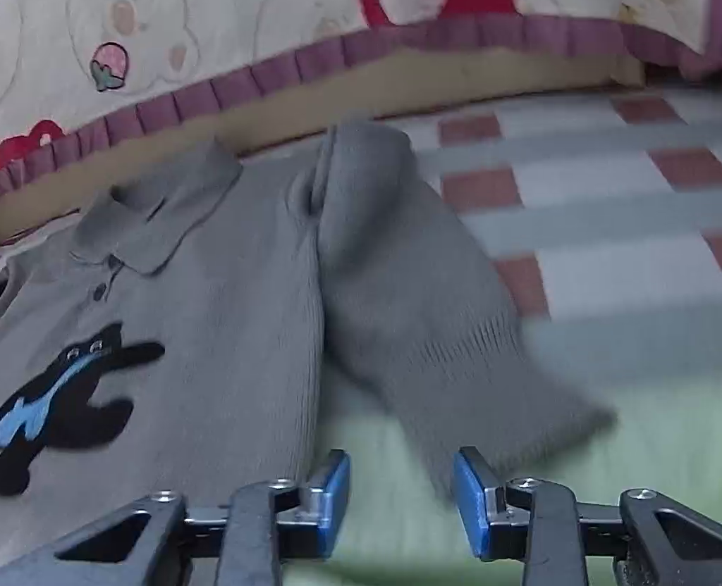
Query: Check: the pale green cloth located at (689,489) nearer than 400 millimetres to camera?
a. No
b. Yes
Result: b
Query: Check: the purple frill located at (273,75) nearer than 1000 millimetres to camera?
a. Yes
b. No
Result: a
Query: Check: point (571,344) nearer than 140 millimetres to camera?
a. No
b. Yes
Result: a
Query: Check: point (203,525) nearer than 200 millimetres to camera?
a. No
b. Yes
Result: b
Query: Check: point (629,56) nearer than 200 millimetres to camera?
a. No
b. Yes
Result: a
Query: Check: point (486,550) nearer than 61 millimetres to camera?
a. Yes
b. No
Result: b
